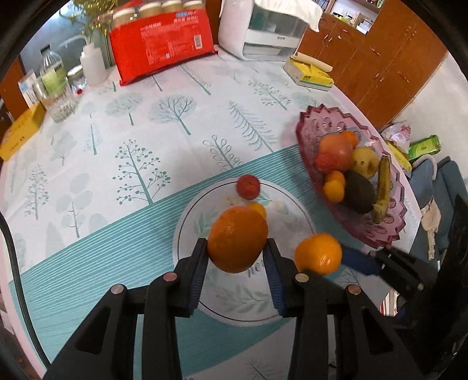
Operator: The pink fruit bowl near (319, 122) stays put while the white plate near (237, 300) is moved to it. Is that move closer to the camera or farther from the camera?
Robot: farther
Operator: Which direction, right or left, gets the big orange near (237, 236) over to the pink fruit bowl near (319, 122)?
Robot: right
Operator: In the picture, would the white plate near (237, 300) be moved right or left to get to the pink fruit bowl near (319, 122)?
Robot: right
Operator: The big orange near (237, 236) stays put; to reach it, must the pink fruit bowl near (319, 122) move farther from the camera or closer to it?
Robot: closer
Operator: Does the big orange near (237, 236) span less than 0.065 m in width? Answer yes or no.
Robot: yes
